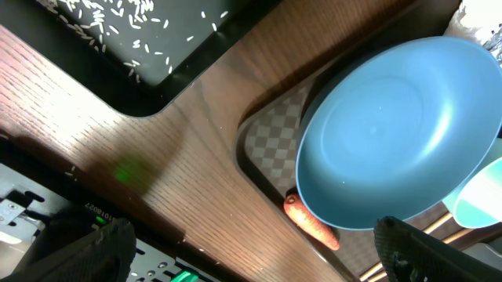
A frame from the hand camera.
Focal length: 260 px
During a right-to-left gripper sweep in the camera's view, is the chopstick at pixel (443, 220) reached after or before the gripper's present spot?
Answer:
before
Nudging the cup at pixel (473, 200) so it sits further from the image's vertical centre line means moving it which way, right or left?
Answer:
right
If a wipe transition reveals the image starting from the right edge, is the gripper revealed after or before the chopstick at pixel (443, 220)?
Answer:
after
